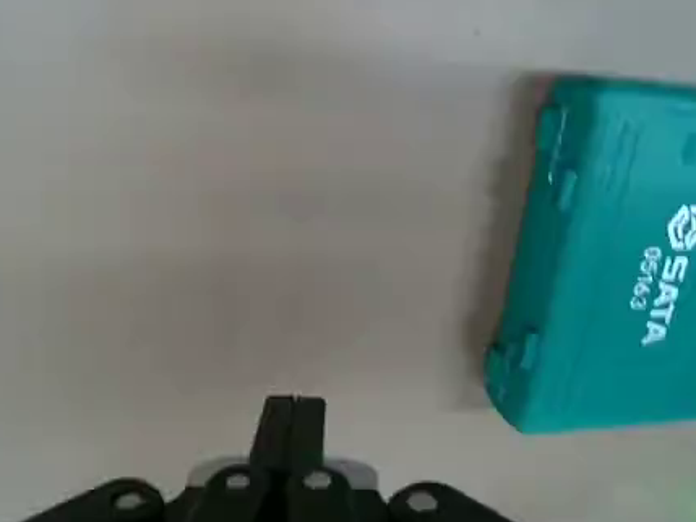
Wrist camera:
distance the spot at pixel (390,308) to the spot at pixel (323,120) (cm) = 19.1
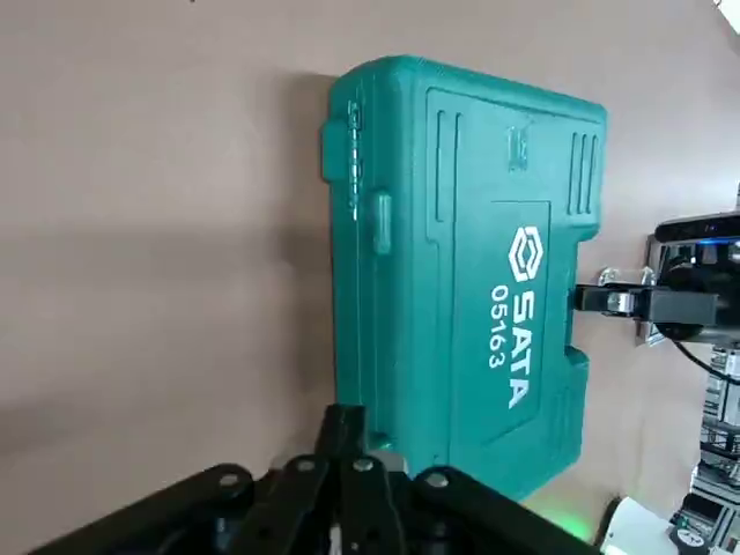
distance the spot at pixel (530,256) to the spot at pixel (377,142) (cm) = 15.2
